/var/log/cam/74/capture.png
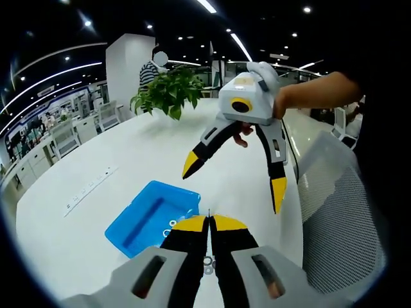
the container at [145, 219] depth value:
9.6 inches
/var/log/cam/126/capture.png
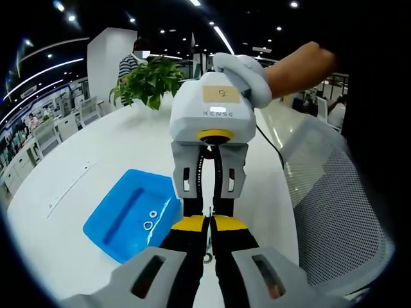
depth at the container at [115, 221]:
7.4 inches
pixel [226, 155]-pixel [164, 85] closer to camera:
Pixel [226, 155]
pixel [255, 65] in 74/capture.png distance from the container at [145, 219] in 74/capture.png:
13.3 inches
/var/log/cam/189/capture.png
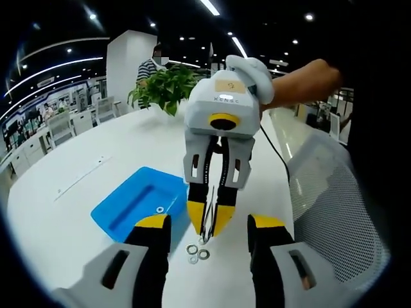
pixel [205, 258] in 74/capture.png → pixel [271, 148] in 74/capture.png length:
8.1 inches
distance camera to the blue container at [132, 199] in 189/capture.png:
9.7 inches
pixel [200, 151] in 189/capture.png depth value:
6.4 inches
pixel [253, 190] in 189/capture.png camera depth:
12.0 inches
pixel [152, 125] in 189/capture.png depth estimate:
28.3 inches
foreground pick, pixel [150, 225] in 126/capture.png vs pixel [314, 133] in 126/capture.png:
Pixel [150, 225] in 126/capture.png
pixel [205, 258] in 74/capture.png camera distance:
7.1 inches
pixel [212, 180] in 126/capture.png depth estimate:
11.9 inches
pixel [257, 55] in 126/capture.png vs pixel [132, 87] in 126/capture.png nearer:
Pixel [132, 87] in 126/capture.png
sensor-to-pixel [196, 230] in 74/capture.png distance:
3.2 inches
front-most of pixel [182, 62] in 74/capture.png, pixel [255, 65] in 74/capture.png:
Pixel [255, 65] in 74/capture.png
